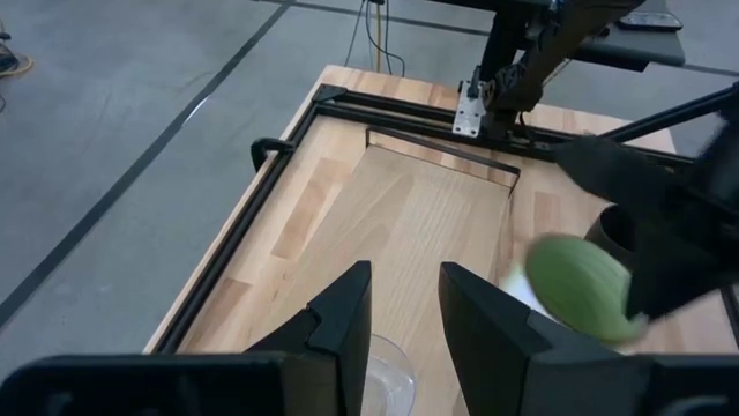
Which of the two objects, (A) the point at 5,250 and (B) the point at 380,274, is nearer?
(B) the point at 380,274

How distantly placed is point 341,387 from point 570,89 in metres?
2.55

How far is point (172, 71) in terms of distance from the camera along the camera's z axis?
237.5 cm

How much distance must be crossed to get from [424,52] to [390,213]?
2.30 m

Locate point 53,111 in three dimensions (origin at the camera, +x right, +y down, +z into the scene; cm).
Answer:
(-183.4, -57.4, 212.4)

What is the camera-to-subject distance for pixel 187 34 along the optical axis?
2.66m

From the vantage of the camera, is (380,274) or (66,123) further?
(66,123)

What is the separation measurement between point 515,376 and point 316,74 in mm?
2499

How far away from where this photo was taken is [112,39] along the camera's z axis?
102.37 inches

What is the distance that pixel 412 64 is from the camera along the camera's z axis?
238.4cm

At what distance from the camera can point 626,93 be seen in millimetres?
2192

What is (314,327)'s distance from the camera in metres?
0.07

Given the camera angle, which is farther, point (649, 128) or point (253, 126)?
point (253, 126)

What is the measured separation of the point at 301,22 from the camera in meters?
2.77

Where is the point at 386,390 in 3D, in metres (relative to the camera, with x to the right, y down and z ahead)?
(0.012, 0.159, 0.331)

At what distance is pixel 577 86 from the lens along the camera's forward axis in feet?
7.29

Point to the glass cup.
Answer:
(387, 372)

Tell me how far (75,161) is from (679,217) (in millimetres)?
2390
